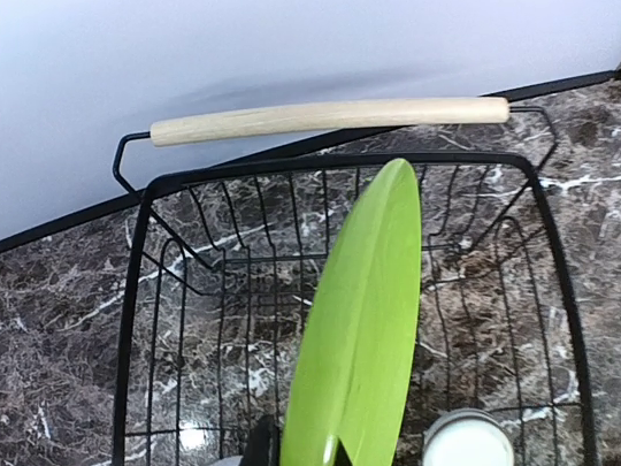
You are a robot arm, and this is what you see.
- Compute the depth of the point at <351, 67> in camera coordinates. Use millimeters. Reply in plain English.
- The estimated depth of the point at <351, 67> from the camera is 411 millimeters.
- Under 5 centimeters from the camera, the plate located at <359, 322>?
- no
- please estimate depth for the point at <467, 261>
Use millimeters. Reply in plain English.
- From the lens, the point at <467, 261> is about 405 millimeters away.
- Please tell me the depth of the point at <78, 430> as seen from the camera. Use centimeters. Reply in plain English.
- The distance from the camera to the point at <78, 430> is 34.8 centimeters.
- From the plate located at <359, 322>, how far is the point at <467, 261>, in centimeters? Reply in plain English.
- In the real scene, the plate located at <359, 322> and the point at <467, 261> are separated by 37.2 centimeters, point to point.
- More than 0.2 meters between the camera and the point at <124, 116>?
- yes
